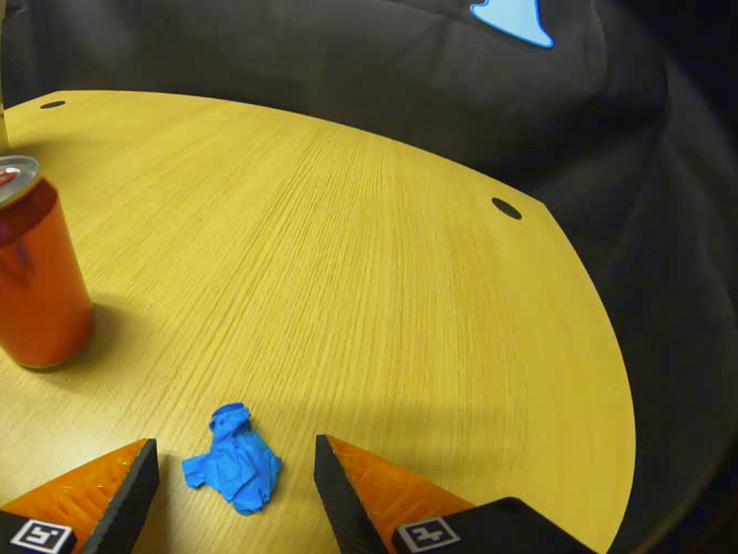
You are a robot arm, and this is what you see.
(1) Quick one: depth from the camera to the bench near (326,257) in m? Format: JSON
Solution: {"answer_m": 0.269}
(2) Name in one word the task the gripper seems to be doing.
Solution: Grasping
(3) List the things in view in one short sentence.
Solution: A wooden table, a red-orange can, a crumpled blue scrap, dark fabric behind the table and two orange-and-black gripper fingers are in view.
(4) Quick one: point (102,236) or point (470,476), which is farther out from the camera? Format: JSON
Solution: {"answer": "point (102,236)"}
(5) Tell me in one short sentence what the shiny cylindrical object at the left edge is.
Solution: It is a red-orange drink can with a silver top.
